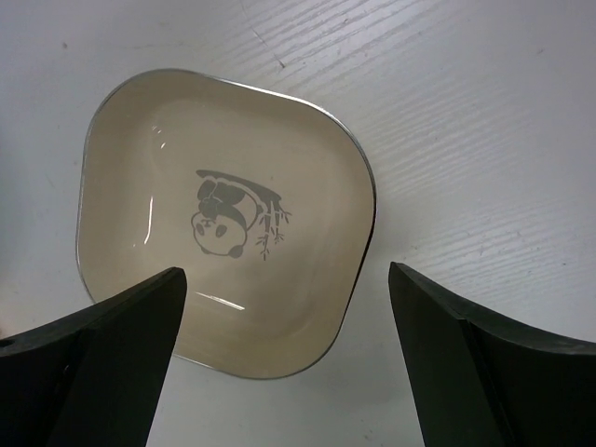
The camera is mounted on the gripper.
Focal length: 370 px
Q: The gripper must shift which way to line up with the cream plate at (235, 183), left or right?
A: Left
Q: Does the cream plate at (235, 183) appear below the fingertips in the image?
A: No
